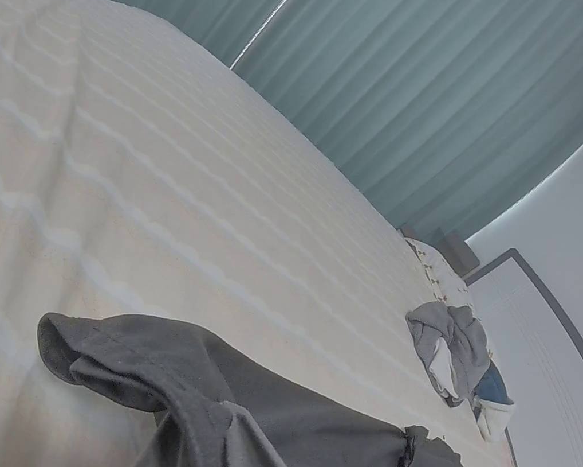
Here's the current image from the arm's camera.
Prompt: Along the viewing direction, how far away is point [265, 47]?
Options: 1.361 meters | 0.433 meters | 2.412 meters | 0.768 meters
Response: 1.361 meters

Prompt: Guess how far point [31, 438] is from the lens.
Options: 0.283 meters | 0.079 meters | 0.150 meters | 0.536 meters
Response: 0.079 meters

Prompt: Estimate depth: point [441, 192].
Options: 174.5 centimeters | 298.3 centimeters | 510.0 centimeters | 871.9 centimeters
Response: 174.5 centimeters

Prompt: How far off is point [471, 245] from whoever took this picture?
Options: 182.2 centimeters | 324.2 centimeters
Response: 182.2 centimeters

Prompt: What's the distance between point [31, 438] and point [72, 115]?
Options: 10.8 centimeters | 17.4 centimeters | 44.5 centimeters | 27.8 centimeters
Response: 27.8 centimeters

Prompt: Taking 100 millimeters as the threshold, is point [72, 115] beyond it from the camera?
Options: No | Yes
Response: Yes

